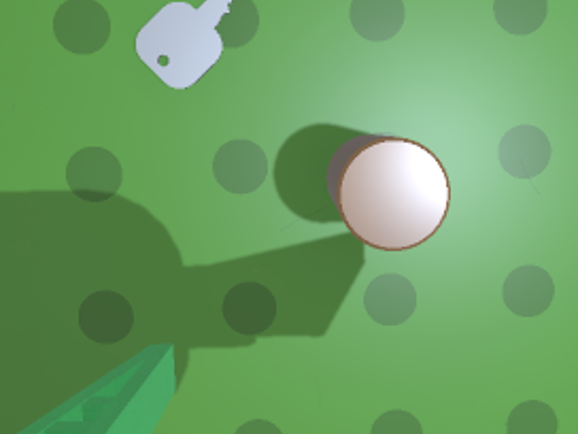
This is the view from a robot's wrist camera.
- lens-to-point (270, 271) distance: 12.6 in
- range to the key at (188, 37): 12.1 in
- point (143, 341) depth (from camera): 12.7 in
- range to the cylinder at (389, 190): 9.3 in
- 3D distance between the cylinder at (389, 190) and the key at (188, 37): 4.3 in
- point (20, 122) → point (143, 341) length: 3.4 in
